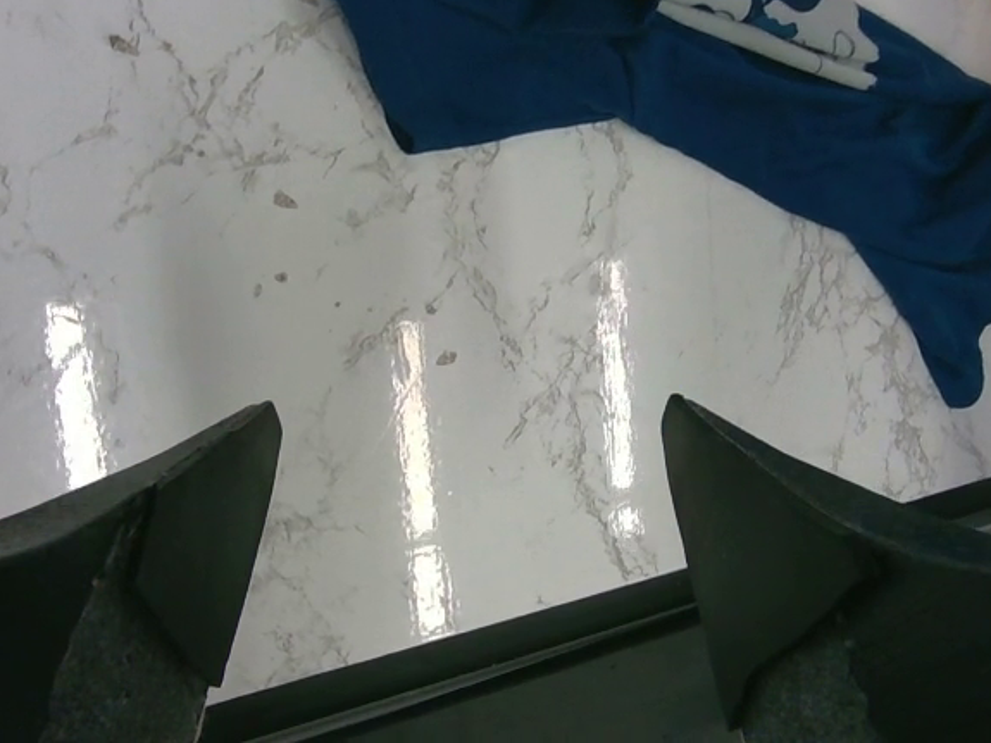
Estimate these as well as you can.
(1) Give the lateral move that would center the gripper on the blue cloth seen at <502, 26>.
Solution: About 1.6 centimetres to the right, I think.
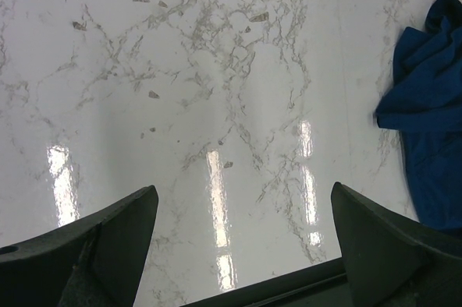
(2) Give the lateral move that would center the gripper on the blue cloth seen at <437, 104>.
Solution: About 26.1 centimetres to the right, I think.
